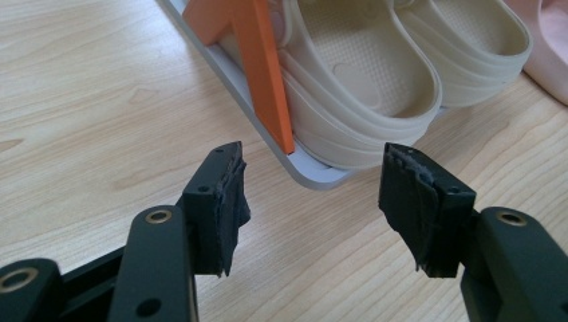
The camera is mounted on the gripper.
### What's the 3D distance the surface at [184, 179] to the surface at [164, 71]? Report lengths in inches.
Measured in 3D, the distance from the surface at [184, 179] to the surface at [164, 71] is 3.5 inches.

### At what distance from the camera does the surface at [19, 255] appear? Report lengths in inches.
Along the camera's viewing axis, the surface at [19, 255] is 5.7 inches out.

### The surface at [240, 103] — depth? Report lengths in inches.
From the look of it, the surface at [240, 103] is 8.2 inches from the camera.

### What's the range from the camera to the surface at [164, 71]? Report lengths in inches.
From the lens, the surface at [164, 71] is about 8.5 inches away.

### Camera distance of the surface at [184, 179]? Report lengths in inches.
Seen from the camera, the surface at [184, 179] lies at a depth of 7.1 inches.

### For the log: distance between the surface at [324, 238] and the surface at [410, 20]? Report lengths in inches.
The estimated distance from the surface at [410, 20] to the surface at [324, 238] is 6.5 inches.

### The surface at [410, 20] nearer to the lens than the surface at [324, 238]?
No.

